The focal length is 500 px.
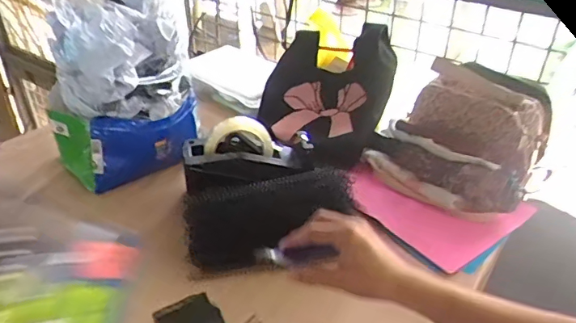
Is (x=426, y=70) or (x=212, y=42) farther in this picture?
(x=212, y=42)

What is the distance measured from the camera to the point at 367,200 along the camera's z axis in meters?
0.81

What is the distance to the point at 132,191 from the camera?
33.80 inches

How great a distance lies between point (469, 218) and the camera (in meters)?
0.82

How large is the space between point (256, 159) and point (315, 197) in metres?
0.11

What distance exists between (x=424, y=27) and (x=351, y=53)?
0.17 m

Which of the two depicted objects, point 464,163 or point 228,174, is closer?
point 228,174

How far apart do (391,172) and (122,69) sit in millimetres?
502

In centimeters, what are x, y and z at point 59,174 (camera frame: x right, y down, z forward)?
(-40.2, 2.4, 87.6)

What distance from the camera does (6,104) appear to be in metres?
2.26

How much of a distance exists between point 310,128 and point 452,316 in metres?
0.56

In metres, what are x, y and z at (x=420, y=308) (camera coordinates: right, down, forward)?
(0.139, 0.154, 0.522)

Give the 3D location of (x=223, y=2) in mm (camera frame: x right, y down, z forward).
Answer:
(-163, -402, 1259)

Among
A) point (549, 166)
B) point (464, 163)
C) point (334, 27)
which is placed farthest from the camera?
point (334, 27)

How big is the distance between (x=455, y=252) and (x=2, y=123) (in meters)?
2.35

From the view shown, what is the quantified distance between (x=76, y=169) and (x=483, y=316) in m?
0.67

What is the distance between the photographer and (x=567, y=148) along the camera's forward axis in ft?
3.08

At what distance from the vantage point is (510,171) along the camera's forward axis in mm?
831

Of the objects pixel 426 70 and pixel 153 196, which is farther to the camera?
pixel 426 70

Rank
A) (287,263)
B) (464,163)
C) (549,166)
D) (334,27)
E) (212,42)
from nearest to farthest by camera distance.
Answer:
(287,263), (464,163), (549,166), (334,27), (212,42)

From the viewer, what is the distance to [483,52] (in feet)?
3.47

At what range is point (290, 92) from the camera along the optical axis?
1.06 metres

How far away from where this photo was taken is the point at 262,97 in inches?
42.31
